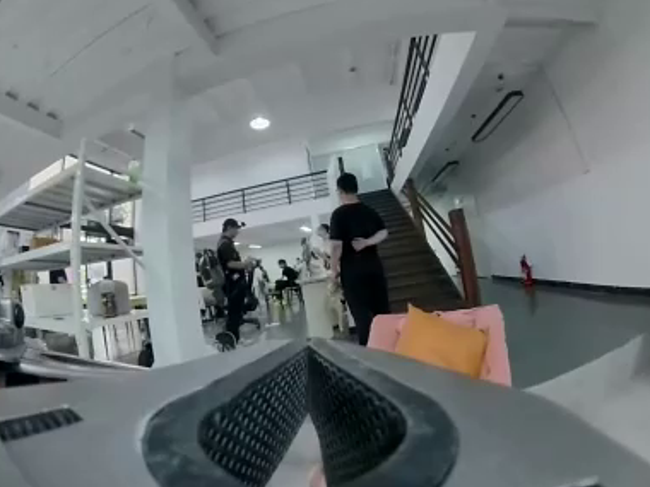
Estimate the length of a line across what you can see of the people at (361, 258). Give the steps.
Physical size ≈ 42.8 cm
Endpoints: (332, 259), (380, 258)
Apparent size = √((380 − 332)² + (259 − 258)²) = 48 px
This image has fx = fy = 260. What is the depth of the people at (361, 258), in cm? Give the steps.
Distance = focal length × physical size ÷ apparent size = 260 × 42.8 ÷ 48 = 231.8 cm
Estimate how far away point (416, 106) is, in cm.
383.8
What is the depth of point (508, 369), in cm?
71.1
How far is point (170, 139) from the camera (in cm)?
154.8
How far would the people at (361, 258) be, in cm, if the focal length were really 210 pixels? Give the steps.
Distance = focal length × physical size ÷ apparent size = 210 × 42.8 ÷ 48 = 187.2 cm
